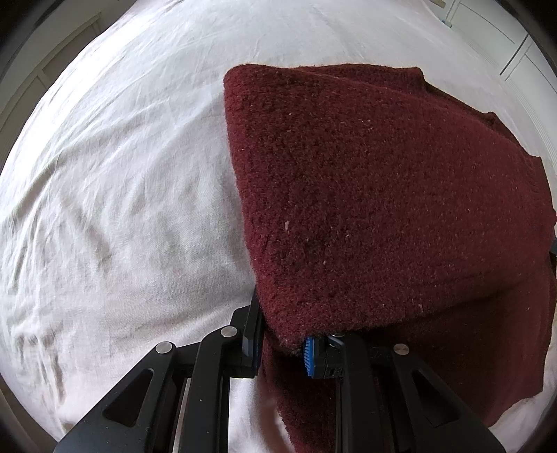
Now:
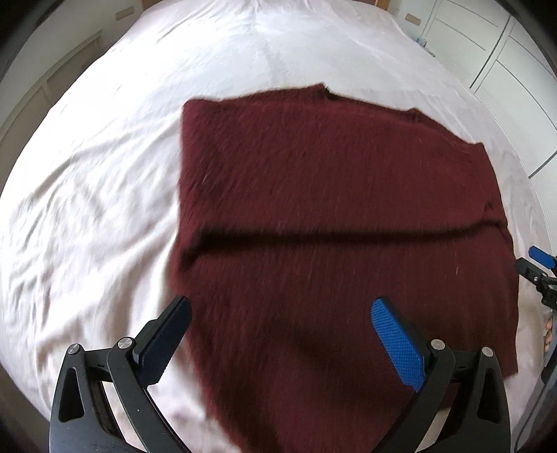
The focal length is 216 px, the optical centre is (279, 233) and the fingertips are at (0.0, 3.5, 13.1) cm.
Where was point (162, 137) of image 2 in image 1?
[199, 120]
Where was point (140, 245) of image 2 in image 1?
[193, 324]
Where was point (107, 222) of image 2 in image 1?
[122, 273]
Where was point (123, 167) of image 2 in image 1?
[135, 171]
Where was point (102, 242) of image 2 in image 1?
[124, 309]
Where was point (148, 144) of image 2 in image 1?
[176, 130]
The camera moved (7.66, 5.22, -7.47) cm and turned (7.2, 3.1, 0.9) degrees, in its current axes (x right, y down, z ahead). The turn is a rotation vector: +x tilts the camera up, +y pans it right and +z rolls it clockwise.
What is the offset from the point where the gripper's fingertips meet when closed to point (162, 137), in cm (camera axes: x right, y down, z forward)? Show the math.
Same point in image 1: (199, 120)
Lens distortion: too large to triangulate
Estimated depth: about 21.9 cm
Right of the camera: about -14.5 cm
Down from the camera: about -11.8 cm
From the fingertips = (right, down, depth) - fingertips = (-14.5, -11.8, 21.9) - (0.0, 3.5, 13.1) = (-14.5, -15.3, 8.8) cm
Between the fingers? no
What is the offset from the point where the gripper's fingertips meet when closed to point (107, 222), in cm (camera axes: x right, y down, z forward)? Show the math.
Same point in image 1: (122, 273)
Lens distortion: too large to triangulate
Estimated depth: about 17.3 cm
Right of the camera: about -18.2 cm
Down from the camera: about -1.1 cm
From the fingertips = (right, down, depth) - fingertips = (-18.2, -1.1, 17.3) - (0.0, 3.5, 13.1) = (-18.2, -4.6, 4.2) cm
Between the fingers? no
